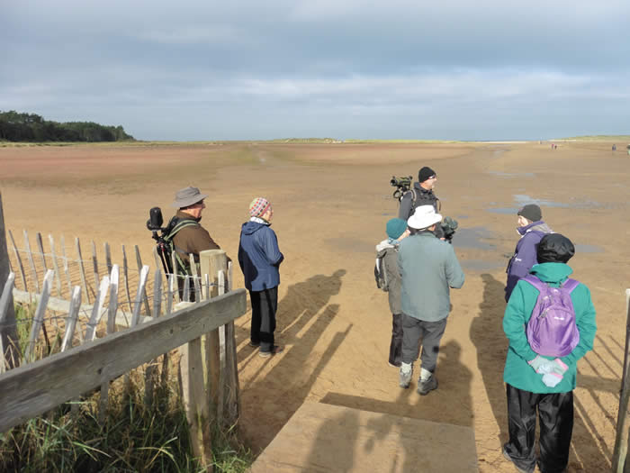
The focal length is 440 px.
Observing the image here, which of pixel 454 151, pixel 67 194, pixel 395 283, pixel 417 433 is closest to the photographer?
pixel 417 433

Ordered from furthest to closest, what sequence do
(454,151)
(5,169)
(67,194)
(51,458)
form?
(454,151)
(5,169)
(67,194)
(51,458)

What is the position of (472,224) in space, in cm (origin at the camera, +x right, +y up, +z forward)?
(450, 33, 1248)

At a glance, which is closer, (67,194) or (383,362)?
(383,362)

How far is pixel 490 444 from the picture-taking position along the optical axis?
3.54 metres

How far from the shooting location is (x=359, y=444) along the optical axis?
8.95 ft

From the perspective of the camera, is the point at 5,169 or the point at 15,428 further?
the point at 5,169

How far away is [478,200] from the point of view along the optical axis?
17031mm

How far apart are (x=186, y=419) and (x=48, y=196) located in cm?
1878

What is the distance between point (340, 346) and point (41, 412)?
387 cm

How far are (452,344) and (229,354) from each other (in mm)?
3132

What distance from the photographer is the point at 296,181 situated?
80.5 feet

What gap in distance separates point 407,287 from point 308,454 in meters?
1.84

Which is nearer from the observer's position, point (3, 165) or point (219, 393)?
point (219, 393)

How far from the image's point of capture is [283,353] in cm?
508

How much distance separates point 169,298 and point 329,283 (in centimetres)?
453

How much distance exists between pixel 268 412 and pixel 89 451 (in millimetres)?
1759

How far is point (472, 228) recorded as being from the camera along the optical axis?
12.0 m

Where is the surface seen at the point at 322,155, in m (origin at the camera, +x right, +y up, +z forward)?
(0.91, 9.68, 52.38)

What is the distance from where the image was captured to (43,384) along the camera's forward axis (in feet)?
5.76

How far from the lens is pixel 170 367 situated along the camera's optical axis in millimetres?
3518

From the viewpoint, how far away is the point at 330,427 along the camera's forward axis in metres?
2.91

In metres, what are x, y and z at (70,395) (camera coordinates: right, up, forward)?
(-1.05, -0.68, 1.88)
